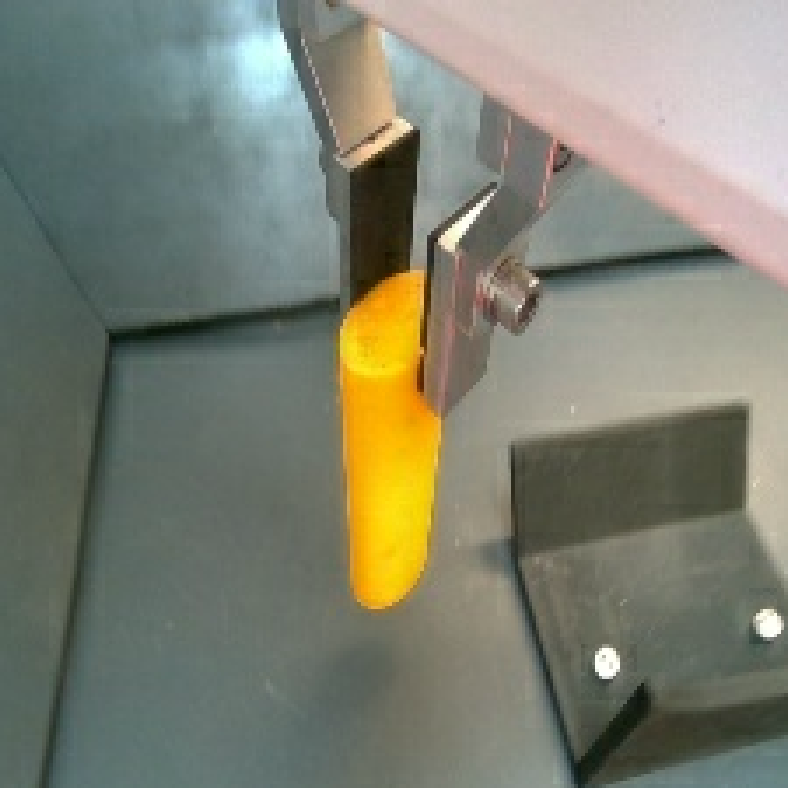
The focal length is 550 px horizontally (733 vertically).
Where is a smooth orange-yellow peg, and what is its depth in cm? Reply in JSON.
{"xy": [394, 439], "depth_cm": 15.8}
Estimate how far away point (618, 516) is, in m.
0.26
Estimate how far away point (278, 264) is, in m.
0.33
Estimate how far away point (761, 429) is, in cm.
30.1
